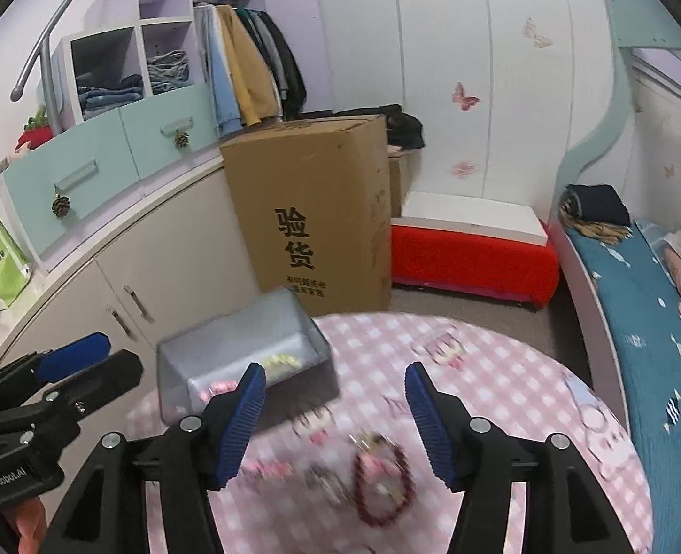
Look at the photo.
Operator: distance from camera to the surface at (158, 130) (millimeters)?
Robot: ~665 millimeters
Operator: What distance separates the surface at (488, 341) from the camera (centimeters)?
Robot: ~27.0 centimeters
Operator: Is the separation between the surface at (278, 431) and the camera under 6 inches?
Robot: No
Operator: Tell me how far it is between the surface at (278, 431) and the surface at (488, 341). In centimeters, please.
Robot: ~22.5 centimeters
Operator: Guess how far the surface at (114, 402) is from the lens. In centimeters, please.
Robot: ~52.6 centimeters
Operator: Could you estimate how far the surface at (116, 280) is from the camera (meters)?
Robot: ~0.552 meters
